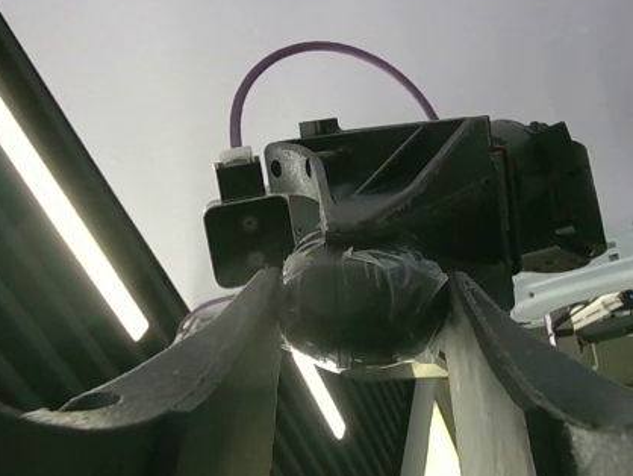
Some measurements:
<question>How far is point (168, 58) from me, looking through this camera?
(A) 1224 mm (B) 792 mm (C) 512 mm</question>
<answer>(B)</answer>
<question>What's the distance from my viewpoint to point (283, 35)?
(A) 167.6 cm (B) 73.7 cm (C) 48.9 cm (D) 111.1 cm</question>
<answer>(B)</answer>
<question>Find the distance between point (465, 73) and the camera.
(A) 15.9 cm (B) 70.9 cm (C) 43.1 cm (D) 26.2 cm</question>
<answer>(B)</answer>
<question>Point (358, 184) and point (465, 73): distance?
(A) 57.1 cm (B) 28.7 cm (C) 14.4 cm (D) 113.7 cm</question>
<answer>(A)</answer>
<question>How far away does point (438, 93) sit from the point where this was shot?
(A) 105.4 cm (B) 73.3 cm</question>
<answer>(B)</answer>
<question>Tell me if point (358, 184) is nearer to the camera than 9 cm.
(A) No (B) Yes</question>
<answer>(A)</answer>
